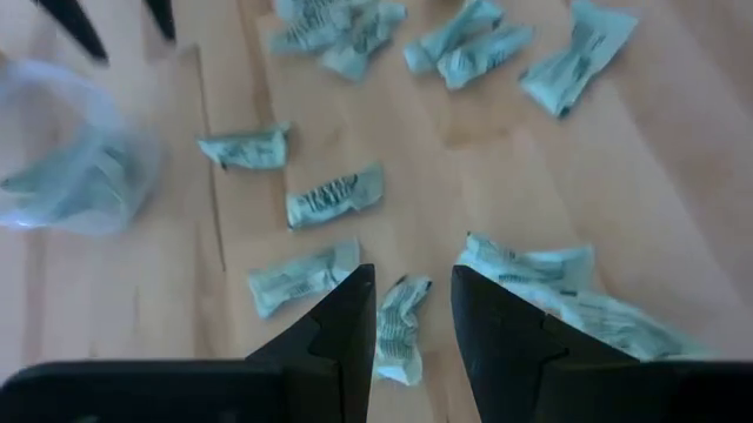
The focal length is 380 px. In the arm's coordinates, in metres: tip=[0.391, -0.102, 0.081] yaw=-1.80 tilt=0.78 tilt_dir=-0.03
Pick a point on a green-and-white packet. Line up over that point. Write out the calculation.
Green-and-white packet: pixel (310, 275)
Spot straight below the gripper: (433, 317)
Offset right in the image ≈ -0.057 m
Offset up in the image ≈ 0.021 m
Image right, in the arm's axes = (cos(yaw), sin(yaw)) = (cos(-1.80), sin(-1.80)) = (-0.227, -0.974)
Image up, in the arm's axes = (-sin(yaw), cos(yaw)) = (0.974, -0.227)
Move = offset right · image right + offset up · image up = -0.057 · (-0.227, -0.974) + 0.021 · (0.974, -0.227) = (0.033, 0.051) m
Target = tip + move = (0.391, -0.102) + (0.033, 0.051) = (0.424, -0.051) m
Distance to move = √(0.033² + 0.051²) = 0.061 m
Lined up before moving (within 0.02 m)? 0.061 ≥ 0.02, so no
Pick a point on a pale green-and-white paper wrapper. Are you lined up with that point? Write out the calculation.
Pale green-and-white paper wrapper: pixel (398, 364)
Spot straight below the gripper: (433, 317)
Offset right in the image ≈ -0.016 m
Offset up in the image ≈ -0.020 m
Image right, in the arm's axes = (cos(yaw), sin(yaw)) = (cos(-1.80), sin(-1.80)) = (-0.227, -0.974)
Image up, in the arm's axes = (-sin(yaw), cos(yaw)) = (0.974, -0.227)
Move = offset right · image right + offset up · image up = -0.016 · (-0.227, -0.974) + (-0.020) · (0.974, -0.227) = (-0.016, 0.020) m
Target = tip + move = (0.391, -0.102) + (-0.016, 0.020) = (0.375, -0.082) m
Distance to move = √((-0.016)² + 0.020²) = 0.026 m
Lined up (within 0.02 m)? 0.026 ≥ 0.02, so no
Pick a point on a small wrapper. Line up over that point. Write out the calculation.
Small wrapper: pixel (351, 193)
Spot straight below the gripper: (433, 317)
Offset right in the image ≈ -0.036 m
Offset up in the image ≈ 0.059 m
Image right, in the arm's axes = (cos(yaw), sin(yaw)) = (cos(-1.80), sin(-1.80)) = (-0.227, -0.974)
Image up, in the arm's axes = (-sin(yaw), cos(yaw)) = (0.974, -0.227)
Move = offset right · image right + offset up · image up = -0.036 · (-0.227, -0.974) + 0.059 · (0.974, -0.227) = (0.066, 0.022) m
Target = tip + move = (0.391, -0.102) + (0.066, 0.022) = (0.457, -0.080) m
Distance to move = √(0.066² + 0.022²) = 0.070 m
Lined up before moving (within 0.02 m)? 0.070 ≥ 0.02, so no
